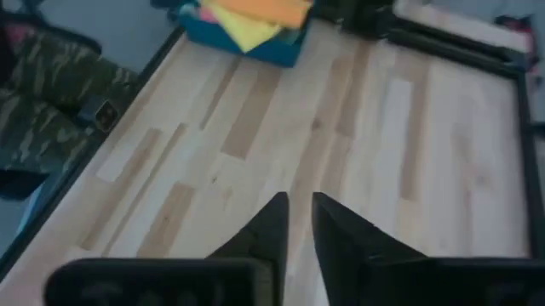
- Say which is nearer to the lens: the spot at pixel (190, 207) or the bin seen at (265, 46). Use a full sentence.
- For the spot at pixel (190, 207) versus the bin seen at (265, 46), closer to the camera is the spot at pixel (190, 207).
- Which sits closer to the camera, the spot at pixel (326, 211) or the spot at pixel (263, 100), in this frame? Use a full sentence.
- Looking at the spot at pixel (326, 211) and the spot at pixel (263, 100), the camera sits closer to the spot at pixel (326, 211).
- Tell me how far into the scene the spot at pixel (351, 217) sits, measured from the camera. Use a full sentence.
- The photo places the spot at pixel (351, 217) at a depth of 3.2 inches.
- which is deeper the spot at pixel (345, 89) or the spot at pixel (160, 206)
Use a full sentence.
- Comparing how far the spot at pixel (345, 89) and the spot at pixel (160, 206) are from the camera, the farther is the spot at pixel (345, 89).
